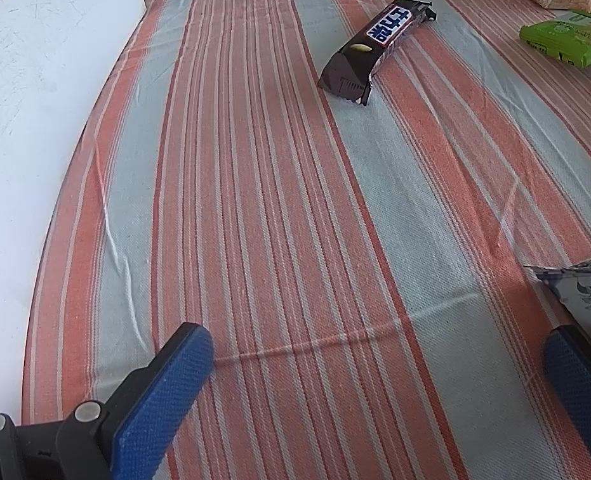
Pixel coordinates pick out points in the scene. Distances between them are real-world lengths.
How long would a straight line from point <318, 328> to point <295, 283> be?
Answer:
0.7 inches
Based on this photo, what's the distance between point <320, 228> and point <265, 343>?
[A] 3.6 inches
[B] 1.8 inches
Answer:
B
camera to point <320, 228> longer than camera to point <155, 32>?
[A] No
[B] Yes
Answer:
A
How far back from the lens is point <295, 283>?
[A] 7.7 inches
[B] 5.1 inches
[C] 11.5 inches
Answer:
B
Which is more close to camera, point <54, 238> or point <265, 343>?
[A] point <54, 238>
[B] point <265, 343>
Answer:
B
Checking: how far is point <318, 328> from my camera right now?
[A] 8.6 inches
[B] 4.7 inches
Answer:
B
